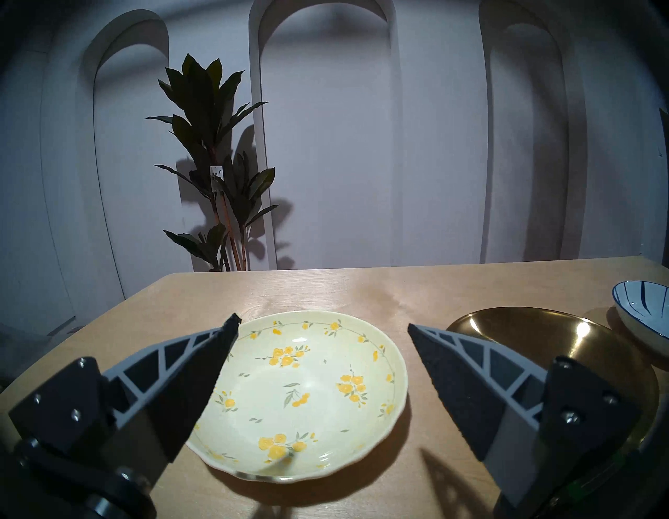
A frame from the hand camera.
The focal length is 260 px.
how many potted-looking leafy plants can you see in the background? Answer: just one
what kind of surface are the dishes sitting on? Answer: a light wooden table
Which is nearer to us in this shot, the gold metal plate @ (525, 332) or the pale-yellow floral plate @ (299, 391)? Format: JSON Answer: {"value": "pale-yellow floral plate"}
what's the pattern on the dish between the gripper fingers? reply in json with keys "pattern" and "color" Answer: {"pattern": "flowers with small leaves", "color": "yellow"}
